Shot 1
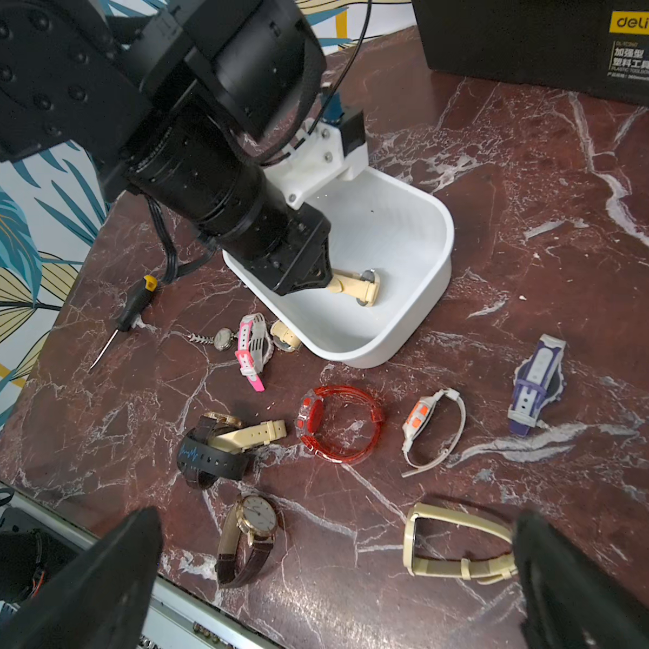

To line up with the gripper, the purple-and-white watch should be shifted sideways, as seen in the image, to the left.
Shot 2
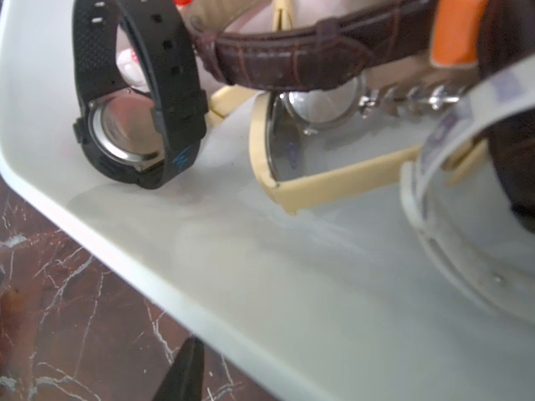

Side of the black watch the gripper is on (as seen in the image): right
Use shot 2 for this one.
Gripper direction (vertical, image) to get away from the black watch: down.
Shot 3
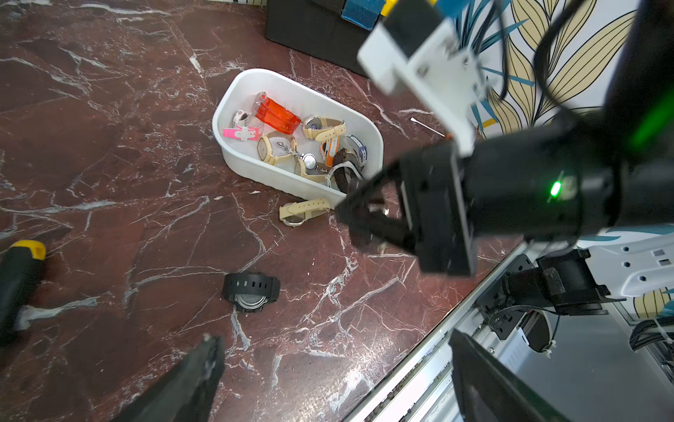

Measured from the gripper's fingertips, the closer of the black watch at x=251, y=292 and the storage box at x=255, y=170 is the black watch.
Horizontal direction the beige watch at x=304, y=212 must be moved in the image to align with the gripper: right.
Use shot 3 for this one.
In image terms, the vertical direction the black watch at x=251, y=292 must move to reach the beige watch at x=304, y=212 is up.
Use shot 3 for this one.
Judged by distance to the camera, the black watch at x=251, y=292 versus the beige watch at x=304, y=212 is closer.
